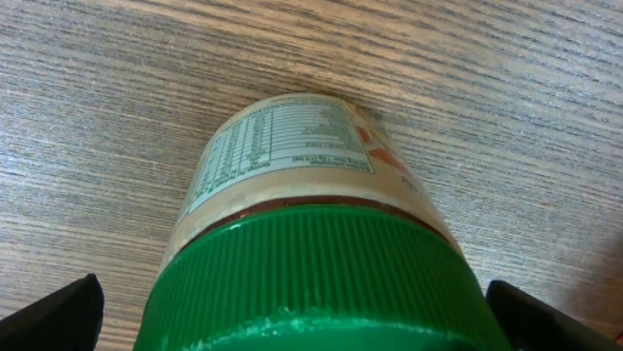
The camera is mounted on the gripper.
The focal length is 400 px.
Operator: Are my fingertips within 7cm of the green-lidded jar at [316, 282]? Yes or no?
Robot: Yes
